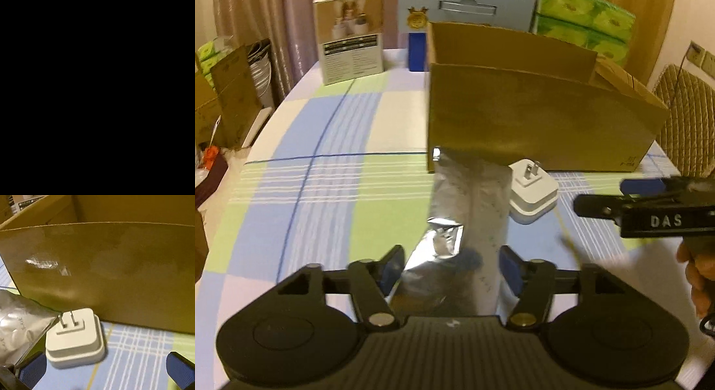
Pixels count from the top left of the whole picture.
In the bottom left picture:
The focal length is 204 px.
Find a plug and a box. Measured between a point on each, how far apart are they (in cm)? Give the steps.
Plug: pixel (77, 343), depth: about 20.1 cm
Box: pixel (148, 280), depth: about 18.3 cm
Difference across the image: about 9.0 cm
Depth difference = 20.1 - 18.3 = 1.8 cm
Total distance = sqrt(difference across the image^2 + depth difference^2) = sqrt(9.0^2 + 1.8^2) = 9.2 cm
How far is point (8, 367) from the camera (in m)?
0.09
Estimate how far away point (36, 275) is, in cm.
22.9
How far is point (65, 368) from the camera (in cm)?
21.2
